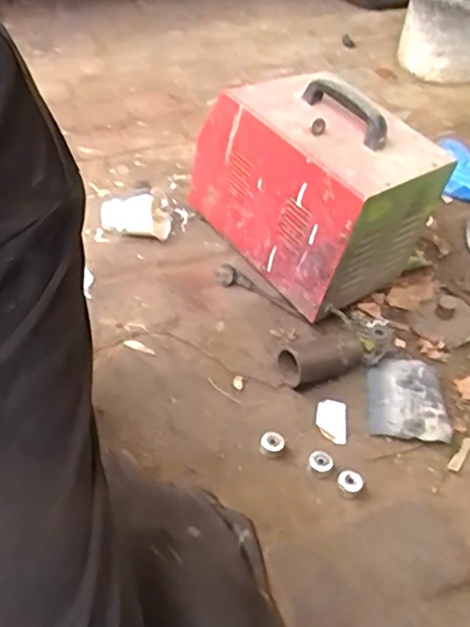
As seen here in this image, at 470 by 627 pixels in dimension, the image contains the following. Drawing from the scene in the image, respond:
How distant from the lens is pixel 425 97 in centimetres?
157.9

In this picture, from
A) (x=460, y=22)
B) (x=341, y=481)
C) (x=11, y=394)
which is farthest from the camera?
(x=460, y=22)

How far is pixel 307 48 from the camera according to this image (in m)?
1.755

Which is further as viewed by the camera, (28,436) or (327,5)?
(327,5)

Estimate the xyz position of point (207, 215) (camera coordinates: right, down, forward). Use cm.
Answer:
(-4.9, -17.2, 110.4)

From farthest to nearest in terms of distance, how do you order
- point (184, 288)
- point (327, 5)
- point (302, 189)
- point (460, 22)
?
1. point (327, 5)
2. point (460, 22)
3. point (184, 288)
4. point (302, 189)

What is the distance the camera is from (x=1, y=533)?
0.171m

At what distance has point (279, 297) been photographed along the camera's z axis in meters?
1.031

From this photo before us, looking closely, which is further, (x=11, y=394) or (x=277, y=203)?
(x=277, y=203)

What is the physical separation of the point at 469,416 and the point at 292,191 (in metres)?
0.412

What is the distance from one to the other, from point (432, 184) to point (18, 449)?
2.767 ft

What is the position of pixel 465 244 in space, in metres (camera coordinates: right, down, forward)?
(0.422, -0.126, 1.160)

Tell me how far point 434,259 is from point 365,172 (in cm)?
36.6

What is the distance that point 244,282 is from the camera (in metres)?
1.047

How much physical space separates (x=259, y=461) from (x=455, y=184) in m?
0.745

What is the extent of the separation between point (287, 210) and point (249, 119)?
14.2 centimetres

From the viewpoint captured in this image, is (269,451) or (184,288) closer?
(269,451)

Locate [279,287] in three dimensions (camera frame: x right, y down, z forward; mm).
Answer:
(72, -43, 1019)

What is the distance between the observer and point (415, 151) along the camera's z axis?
886 millimetres

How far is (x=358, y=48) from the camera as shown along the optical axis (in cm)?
167.3

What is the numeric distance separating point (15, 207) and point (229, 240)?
912 mm

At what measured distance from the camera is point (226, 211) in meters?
1.052

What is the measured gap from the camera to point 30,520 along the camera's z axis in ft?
0.582
